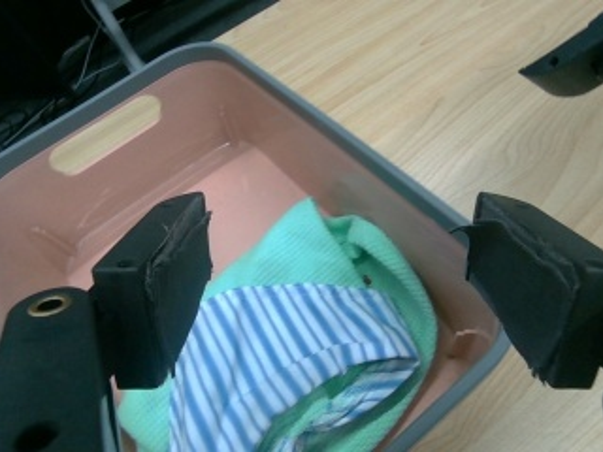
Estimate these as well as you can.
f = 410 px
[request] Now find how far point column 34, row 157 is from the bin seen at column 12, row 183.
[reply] 0.9 inches
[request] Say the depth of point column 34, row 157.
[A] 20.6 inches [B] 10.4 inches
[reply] [B]
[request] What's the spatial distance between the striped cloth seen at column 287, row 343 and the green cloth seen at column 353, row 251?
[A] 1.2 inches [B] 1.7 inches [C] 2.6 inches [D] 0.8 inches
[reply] [C]
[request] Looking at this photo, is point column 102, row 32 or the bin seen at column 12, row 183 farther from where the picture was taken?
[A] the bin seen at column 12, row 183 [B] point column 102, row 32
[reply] [B]
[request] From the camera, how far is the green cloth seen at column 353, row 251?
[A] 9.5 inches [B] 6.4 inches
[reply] [A]
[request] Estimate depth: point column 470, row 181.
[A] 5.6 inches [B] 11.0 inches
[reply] [B]
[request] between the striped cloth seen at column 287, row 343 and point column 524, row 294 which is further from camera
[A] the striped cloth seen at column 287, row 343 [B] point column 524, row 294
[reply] [A]
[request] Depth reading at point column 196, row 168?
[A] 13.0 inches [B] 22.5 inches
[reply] [A]
